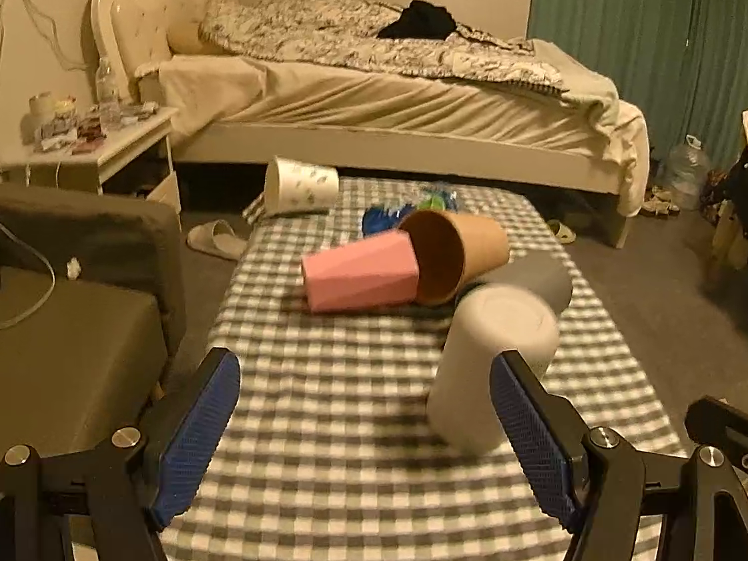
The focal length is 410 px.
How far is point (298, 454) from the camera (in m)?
0.247
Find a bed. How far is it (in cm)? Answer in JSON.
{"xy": [393, 105], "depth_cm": 129.4}
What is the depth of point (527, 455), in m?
0.079
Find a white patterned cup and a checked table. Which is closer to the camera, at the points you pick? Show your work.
White patterned cup: at (303, 185), depth ≈ 48.6 cm
Checked table: at (339, 459), depth ≈ 24.7 cm
Comparison: 24.7 < 48.6
Answer: checked table
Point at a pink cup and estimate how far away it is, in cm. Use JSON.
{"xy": [359, 272], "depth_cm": 34.9}
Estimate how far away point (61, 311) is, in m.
0.591
